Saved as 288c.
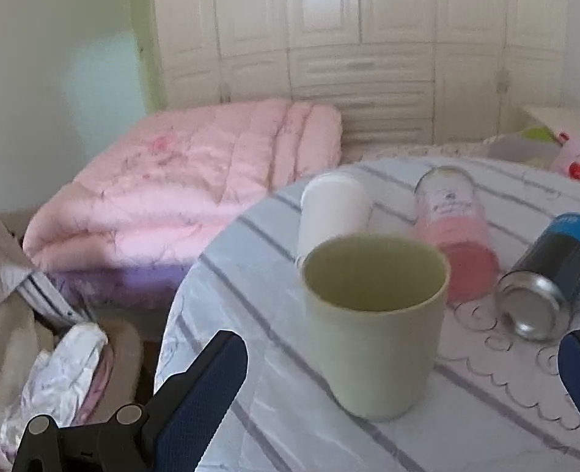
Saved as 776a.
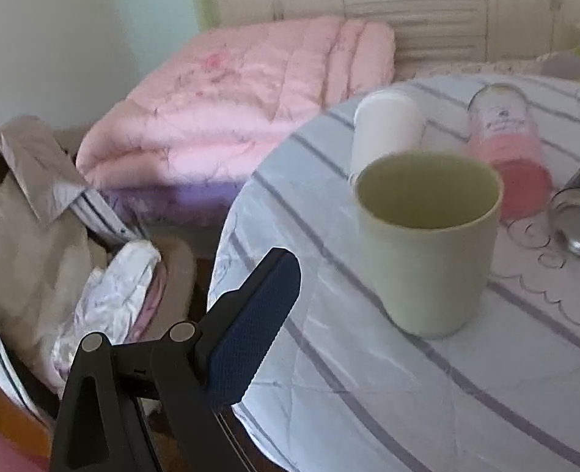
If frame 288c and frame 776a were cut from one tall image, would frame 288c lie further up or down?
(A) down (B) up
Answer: B
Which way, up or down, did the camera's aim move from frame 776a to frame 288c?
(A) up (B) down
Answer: A
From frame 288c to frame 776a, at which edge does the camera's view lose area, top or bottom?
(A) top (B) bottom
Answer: A
